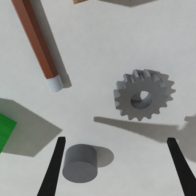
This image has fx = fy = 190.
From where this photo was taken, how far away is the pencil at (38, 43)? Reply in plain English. The depth of the pencil at (38, 43) is 10.5 cm.
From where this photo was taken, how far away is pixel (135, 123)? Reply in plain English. The depth of pixel (135, 123) is 14.9 cm.
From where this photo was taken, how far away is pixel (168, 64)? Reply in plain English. The depth of pixel (168, 64) is 12.1 cm.
